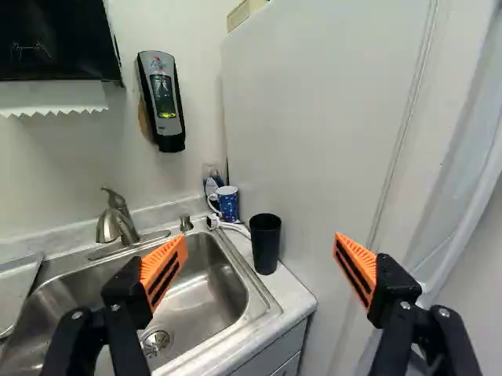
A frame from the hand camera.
**Which side of the soap dispenser at (x=162, y=102), right or left from the camera's view, is nearer to the tall black cup at (x=266, y=243) for a hand to reach in?**
right

**Project the centers of the soap dispenser at (x=162, y=102) and the tall black cup at (x=266, y=243) onto the image's horizontal axis. Which end of the resulting interval, left or right, comes from the tall black cup at (x=266, y=243)?**
right

